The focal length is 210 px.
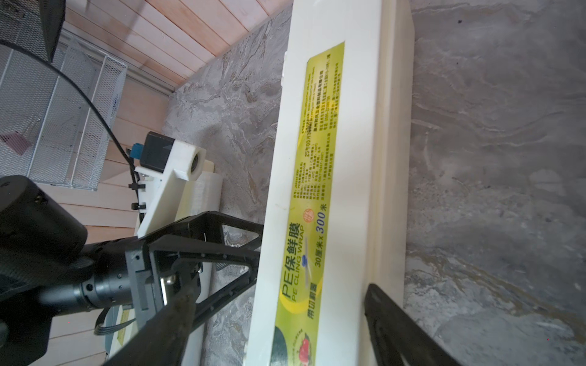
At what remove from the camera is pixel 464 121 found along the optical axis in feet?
0.515

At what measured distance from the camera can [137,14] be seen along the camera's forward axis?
452mm

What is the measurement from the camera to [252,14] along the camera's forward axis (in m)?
0.407

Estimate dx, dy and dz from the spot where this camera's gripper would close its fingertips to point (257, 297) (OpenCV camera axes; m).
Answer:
(-0.017, 0.023, 0.043)

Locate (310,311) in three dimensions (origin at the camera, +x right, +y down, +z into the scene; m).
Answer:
(0.016, 0.067, 0.113)

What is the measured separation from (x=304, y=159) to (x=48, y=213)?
0.182 metres

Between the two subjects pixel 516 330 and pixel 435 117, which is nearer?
pixel 516 330

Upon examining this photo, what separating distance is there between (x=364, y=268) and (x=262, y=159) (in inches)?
9.14

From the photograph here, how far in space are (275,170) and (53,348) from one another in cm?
81.0

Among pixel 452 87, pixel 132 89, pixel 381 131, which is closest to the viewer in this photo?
pixel 381 131

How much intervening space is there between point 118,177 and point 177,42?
409mm

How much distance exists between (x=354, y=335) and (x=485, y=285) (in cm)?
10.7

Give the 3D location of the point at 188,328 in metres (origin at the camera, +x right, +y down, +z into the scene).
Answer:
(-0.040, 0.060, 0.089)

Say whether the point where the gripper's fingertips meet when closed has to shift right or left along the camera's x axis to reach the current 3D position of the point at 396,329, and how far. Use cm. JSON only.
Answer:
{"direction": "right", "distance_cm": 3.9}

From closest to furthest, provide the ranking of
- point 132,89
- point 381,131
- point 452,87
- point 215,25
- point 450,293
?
point 381,131 → point 450,293 → point 452,87 → point 215,25 → point 132,89

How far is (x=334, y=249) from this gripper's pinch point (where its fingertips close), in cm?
3.6

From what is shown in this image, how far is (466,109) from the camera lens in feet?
0.515

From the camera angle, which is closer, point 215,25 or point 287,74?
point 287,74

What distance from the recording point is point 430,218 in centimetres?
16.0

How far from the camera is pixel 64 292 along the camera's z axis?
171 mm

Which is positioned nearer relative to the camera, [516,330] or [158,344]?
[158,344]

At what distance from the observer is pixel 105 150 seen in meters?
0.548

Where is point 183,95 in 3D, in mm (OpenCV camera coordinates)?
(-287, -231, 603)

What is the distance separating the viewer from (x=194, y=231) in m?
0.208

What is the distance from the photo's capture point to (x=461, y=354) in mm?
136

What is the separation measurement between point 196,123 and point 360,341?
0.517 m

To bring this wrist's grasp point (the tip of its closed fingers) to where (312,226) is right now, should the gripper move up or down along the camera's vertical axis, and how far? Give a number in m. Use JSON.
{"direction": "up", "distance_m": 0.025}
